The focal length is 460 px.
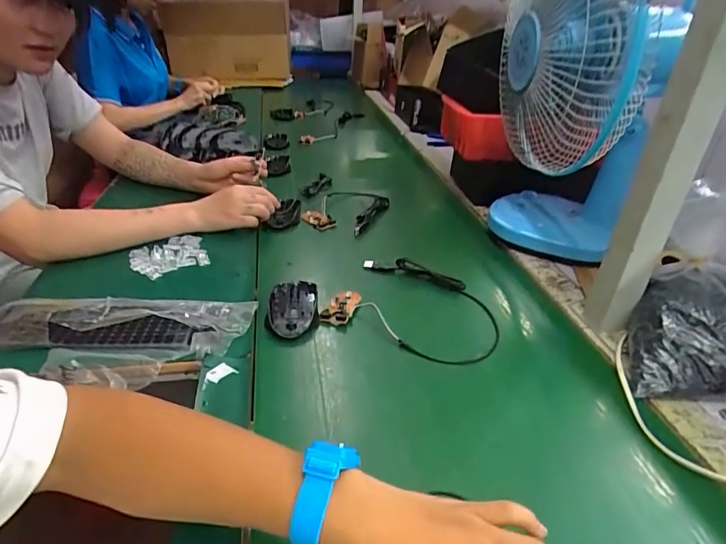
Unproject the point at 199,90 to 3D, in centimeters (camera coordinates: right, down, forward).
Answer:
(-47.9, -53.0, 133.5)

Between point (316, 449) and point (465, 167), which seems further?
point (465, 167)

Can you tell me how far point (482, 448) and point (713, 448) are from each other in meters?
0.220

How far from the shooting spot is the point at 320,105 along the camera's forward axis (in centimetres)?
170.8

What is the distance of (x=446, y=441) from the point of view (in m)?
0.561

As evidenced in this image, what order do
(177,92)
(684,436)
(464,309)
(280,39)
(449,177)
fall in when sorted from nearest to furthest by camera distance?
(684,436) < (464,309) < (449,177) < (177,92) < (280,39)

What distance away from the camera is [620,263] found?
0.548 metres

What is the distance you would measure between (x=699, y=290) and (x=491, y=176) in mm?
514

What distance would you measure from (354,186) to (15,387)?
0.814 meters

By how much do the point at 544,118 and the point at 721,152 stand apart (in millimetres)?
234

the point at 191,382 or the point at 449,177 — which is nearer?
the point at 191,382

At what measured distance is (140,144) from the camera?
90.7 cm

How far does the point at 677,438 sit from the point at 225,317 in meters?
0.491

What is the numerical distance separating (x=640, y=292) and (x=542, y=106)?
1.030 feet

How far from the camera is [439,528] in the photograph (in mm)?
273

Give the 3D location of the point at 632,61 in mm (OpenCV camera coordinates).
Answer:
(295, -231, 518)

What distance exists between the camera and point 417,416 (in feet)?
1.848

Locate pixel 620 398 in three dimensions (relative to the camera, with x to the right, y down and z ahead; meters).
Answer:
(0.276, 0.136, 0.505)

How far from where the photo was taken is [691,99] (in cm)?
43.5

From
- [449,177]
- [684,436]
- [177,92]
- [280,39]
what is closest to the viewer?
[684,436]

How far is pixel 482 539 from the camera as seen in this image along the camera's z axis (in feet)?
0.913

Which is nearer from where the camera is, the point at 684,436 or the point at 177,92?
the point at 684,436

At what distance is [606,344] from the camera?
571mm
